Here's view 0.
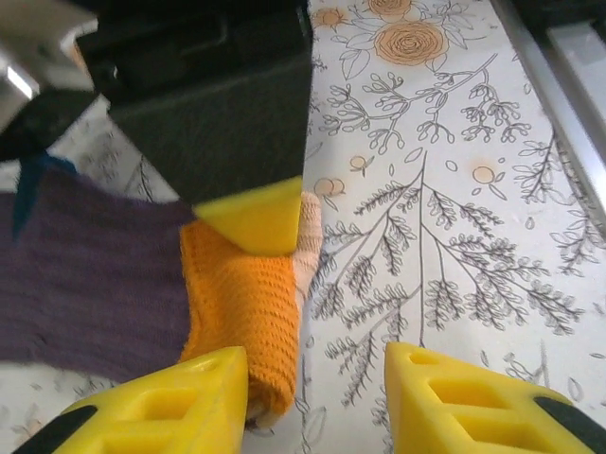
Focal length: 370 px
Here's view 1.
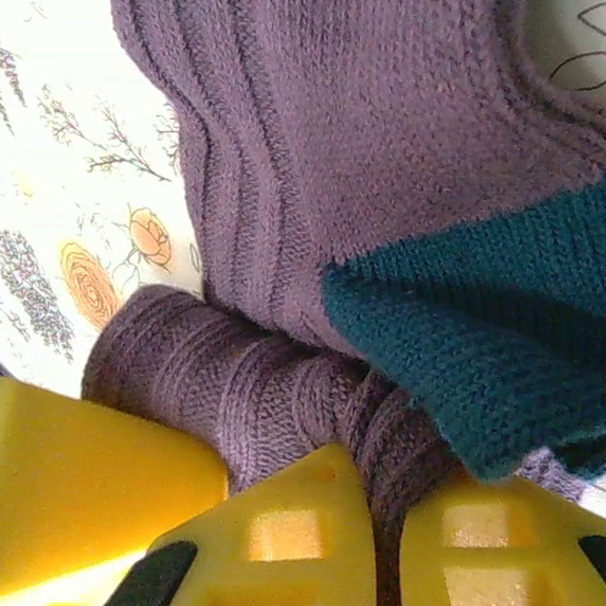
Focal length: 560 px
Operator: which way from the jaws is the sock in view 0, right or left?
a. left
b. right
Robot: a.
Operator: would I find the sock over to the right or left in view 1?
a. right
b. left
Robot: a.
